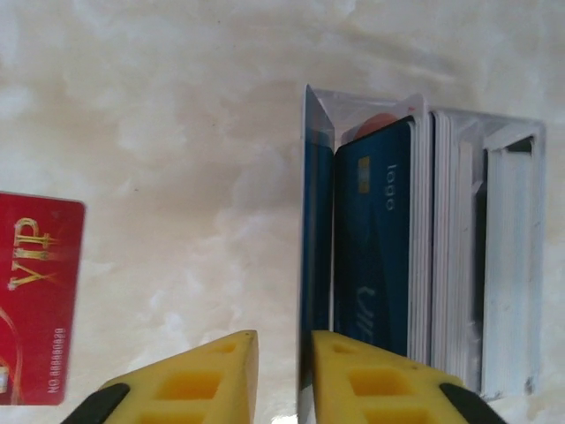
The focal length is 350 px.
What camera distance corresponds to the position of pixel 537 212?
0.389ft

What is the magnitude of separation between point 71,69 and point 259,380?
0.516 ft

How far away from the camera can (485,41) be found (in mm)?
176

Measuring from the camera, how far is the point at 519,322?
119mm

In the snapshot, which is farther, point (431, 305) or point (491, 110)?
point (491, 110)

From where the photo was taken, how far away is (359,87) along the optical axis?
0.540 ft

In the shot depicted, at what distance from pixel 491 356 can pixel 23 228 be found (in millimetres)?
184

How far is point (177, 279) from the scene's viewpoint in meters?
0.152

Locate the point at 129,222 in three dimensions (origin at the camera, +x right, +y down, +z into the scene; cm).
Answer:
(-6.5, 0.3, 14.7)

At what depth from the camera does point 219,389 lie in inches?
2.46

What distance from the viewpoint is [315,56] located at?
0.160 m

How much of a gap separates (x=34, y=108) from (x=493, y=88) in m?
0.215

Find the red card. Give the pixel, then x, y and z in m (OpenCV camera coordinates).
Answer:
(40, 296), at (-0.100, 0.033, 0.141)

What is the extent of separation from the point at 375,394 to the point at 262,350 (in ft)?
0.313

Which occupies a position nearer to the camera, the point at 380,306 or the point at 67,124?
the point at 380,306

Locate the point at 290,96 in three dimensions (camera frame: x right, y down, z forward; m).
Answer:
(0.003, -0.054, 0.159)

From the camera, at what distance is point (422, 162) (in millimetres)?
86

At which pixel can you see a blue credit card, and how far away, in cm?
(372, 243), 9.7 cm

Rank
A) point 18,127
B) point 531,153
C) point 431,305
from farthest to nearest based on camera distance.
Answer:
1. point 18,127
2. point 531,153
3. point 431,305
